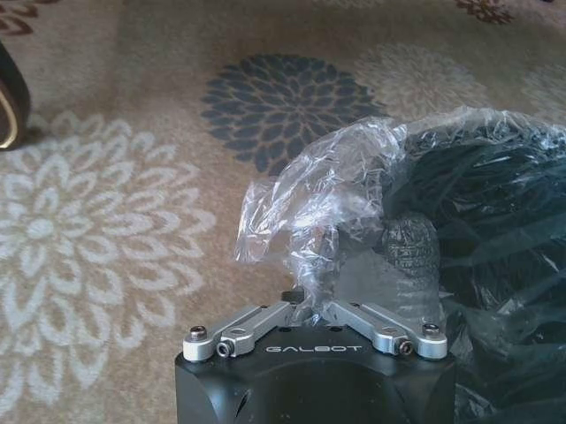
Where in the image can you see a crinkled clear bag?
[327, 203]

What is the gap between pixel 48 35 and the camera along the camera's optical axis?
0.67 metres

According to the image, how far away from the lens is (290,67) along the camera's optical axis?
2.487ft

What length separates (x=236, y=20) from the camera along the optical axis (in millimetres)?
822

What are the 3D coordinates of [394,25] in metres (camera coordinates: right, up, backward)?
(0.301, 0.526, -0.947)

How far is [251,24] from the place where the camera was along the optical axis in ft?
2.70

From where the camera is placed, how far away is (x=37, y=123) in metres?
0.56

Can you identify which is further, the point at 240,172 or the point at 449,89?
the point at 449,89

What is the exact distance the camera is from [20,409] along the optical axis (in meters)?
0.36

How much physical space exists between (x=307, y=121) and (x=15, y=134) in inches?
18.55

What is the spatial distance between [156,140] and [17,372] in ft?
1.21

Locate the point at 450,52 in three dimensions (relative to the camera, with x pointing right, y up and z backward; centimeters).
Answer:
(44.2, 43.9, -92.2)

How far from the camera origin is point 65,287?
43.0 cm

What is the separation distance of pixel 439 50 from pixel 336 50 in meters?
0.30

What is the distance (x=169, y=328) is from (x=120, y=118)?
37.5 cm

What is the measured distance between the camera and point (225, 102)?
661mm

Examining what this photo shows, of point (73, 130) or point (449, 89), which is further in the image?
point (449, 89)
